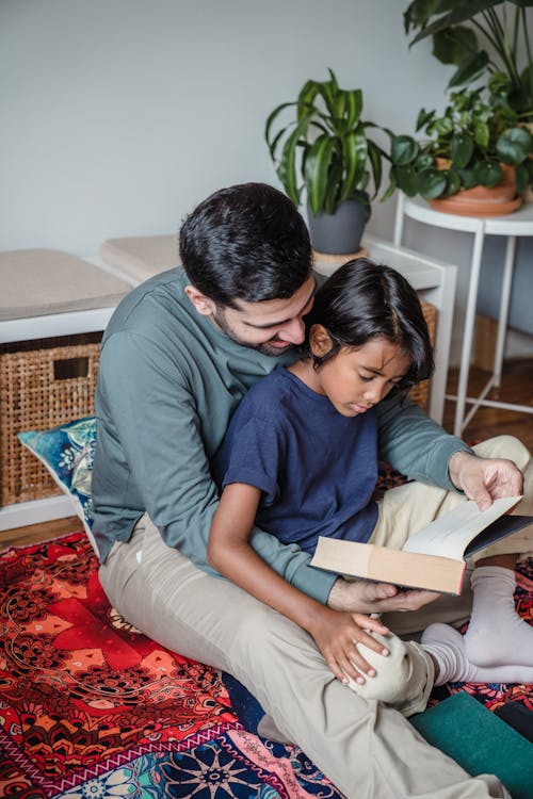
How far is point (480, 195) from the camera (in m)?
2.238
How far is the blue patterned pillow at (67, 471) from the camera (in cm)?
179.2
